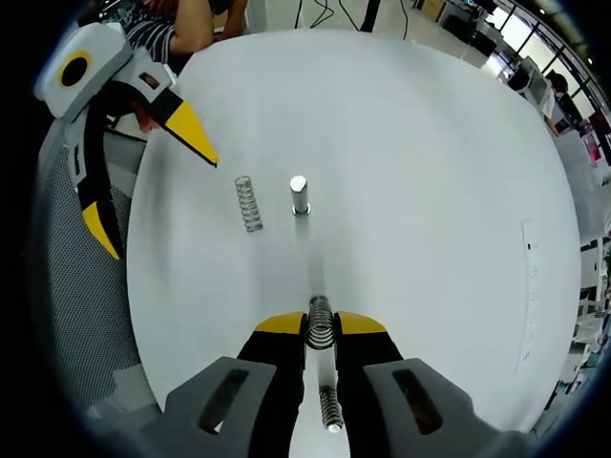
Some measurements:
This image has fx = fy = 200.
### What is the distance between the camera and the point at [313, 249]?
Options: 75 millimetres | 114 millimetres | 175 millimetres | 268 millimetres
175 millimetres

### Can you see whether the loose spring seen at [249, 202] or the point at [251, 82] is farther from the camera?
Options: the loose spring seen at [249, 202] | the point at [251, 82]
the point at [251, 82]

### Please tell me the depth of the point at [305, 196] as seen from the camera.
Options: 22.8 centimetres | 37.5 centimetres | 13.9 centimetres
13.9 centimetres

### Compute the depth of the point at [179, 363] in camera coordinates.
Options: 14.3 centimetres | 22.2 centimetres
14.3 centimetres

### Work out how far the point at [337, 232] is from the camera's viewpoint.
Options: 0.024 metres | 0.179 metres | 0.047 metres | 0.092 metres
0.179 metres

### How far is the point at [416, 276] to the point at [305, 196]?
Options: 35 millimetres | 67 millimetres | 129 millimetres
129 millimetres

